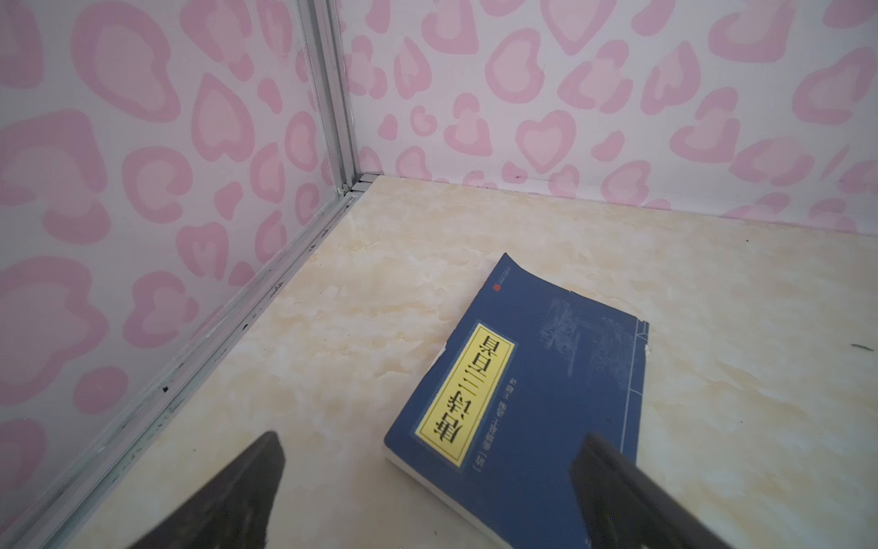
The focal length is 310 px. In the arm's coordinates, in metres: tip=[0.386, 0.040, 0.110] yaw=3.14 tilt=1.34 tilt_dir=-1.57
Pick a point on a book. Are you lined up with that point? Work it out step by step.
Book: at (532, 380)
Going straight down, the gripper lands at: (426, 539)
Error right in the image ≈ 0.073 m
Error up in the image ≈ 0.075 m
Image right, in the arm's axes = (cos(yaw), sin(yaw)) = (cos(3.14), sin(3.14)) = (-1.000, 0.002)
Image up, in the arm's axes = (-sin(yaw), cos(yaw)) = (-0.002, -1.000)
Move = error right * image right + error up * image up = 0.073 * (-1.000, 0.002) + 0.075 * (-0.002, -1.000) = (-0.073, -0.075) m
Goal = tip + move = (0.386, 0.040) + (-0.073, -0.075) = (0.313, -0.035) m
Length of the move = sqrt((-0.073)^2 + (-0.075)^2) = 0.105 m
Lined up (within 0.02 m)? 0.105 >= 0.02, so no
